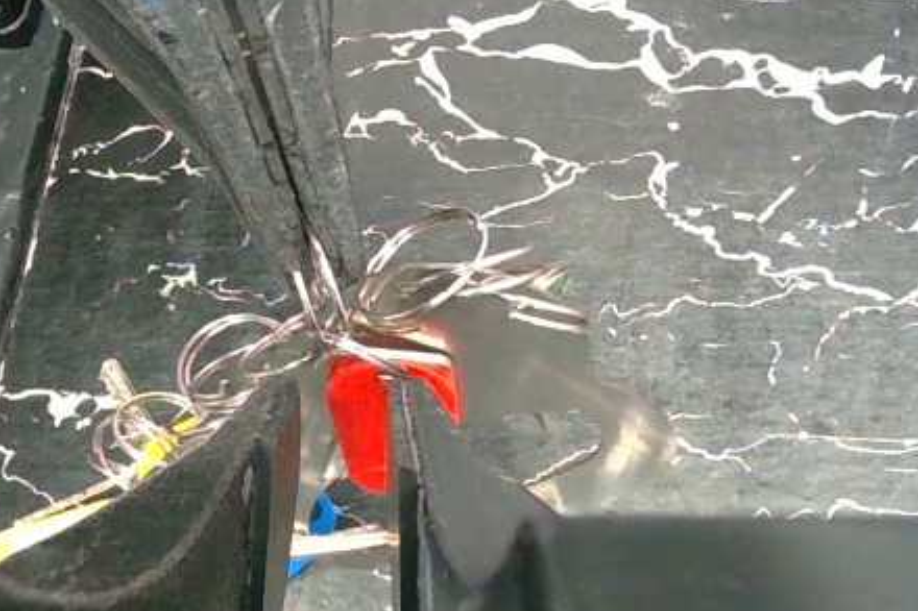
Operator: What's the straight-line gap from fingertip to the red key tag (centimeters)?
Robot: 0.5
